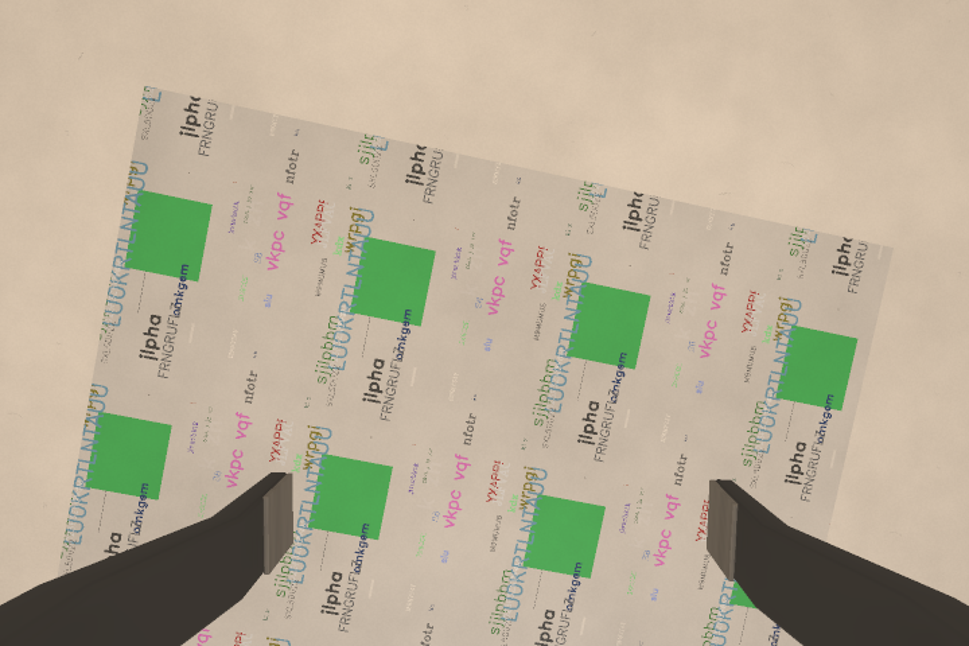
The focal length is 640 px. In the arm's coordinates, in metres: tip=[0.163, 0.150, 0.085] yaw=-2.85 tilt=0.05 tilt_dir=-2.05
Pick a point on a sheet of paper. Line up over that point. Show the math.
Sheet of paper: pixel (459, 385)
Spot straight below the gripper: (493, 429)
Offset right in the image ≈ -0.014 m
Offset up in the image ≈ 0.018 m
Image right, in the arm's axes = (cos(yaw), sin(yaw)) = (cos(-2.85), sin(-2.85)) = (-0.958, -0.287)
Image up, in the arm's axes = (-sin(yaw), cos(yaw)) = (0.287, -0.958)
Move = offset right × image right + offset up × image up = -0.014 × (-0.958, -0.287) + 0.018 × (0.287, -0.958) = (0.019, -0.013) m
Target = tip + move = (0.163, 0.150) + (0.019, -0.013) = (0.182, 0.137) m
Distance to move = √(0.019² + (-0.013)²) = 0.023 m
Lined up already (within 0.02 m)? 0.023 ≥ 0.02, so no
